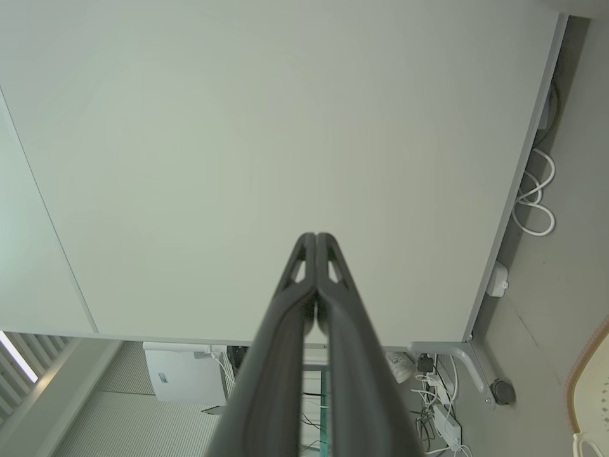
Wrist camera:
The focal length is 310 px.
Input: farther from camera: point [118, 22] than point [439, 351]? (yes/no)
Output: no
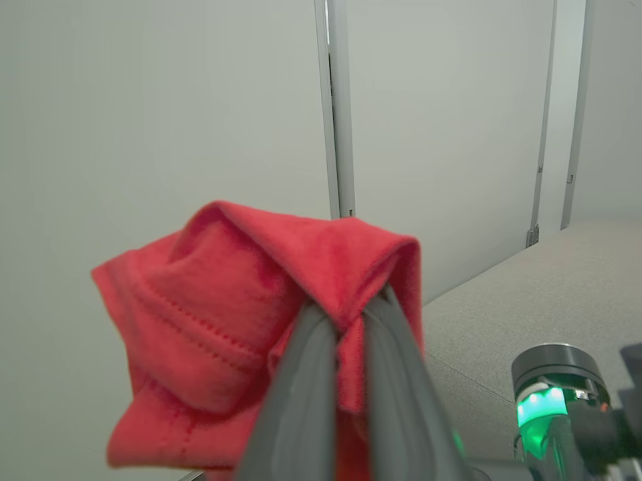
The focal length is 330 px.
Input: farther from camera: point [462, 321] than point [400, 178]? (yes/no)
Output: no
